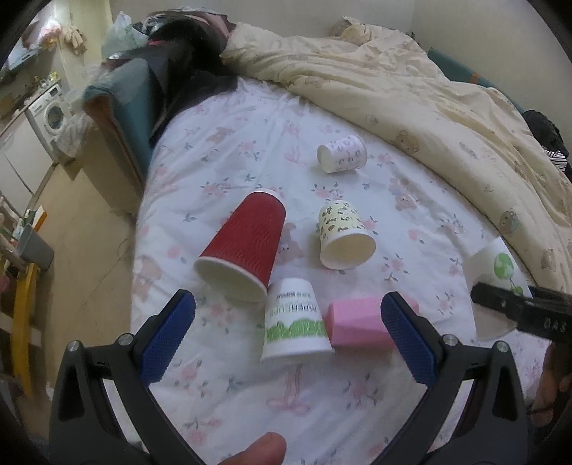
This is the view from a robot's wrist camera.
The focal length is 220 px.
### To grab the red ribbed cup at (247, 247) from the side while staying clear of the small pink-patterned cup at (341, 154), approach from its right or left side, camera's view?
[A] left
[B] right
A

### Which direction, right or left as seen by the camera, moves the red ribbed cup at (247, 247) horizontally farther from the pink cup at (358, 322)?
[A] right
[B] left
B

